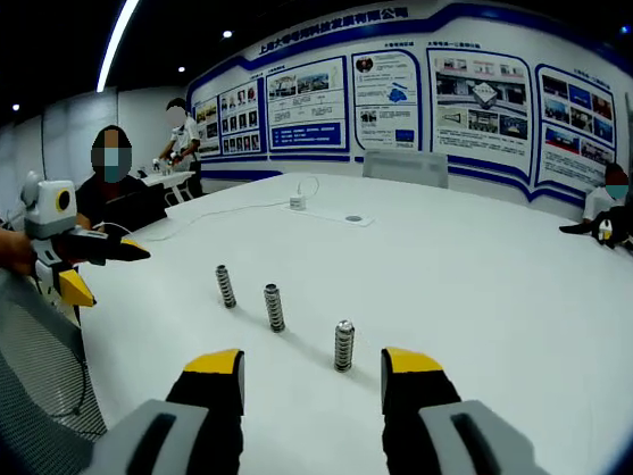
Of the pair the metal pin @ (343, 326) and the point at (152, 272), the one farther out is the point at (152, 272).
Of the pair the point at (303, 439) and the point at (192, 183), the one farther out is the point at (192, 183).
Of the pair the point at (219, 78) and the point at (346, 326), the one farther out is the point at (219, 78).
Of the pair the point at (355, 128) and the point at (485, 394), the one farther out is the point at (355, 128).
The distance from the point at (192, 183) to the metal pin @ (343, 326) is 267 cm.
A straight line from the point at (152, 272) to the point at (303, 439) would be 39 cm long.
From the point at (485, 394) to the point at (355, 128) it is 243 cm.
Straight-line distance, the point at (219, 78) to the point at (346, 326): 427 cm.
